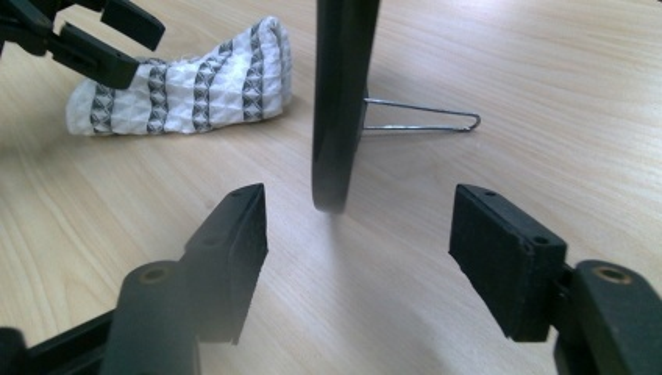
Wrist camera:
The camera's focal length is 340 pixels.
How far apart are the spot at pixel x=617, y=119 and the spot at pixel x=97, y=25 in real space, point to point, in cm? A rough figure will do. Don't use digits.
forty-eight centimetres
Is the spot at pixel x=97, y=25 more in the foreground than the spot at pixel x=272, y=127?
no
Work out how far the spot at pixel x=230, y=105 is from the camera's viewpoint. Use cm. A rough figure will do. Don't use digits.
twenty-two centimetres
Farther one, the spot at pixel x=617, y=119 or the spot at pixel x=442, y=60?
the spot at pixel x=442, y=60
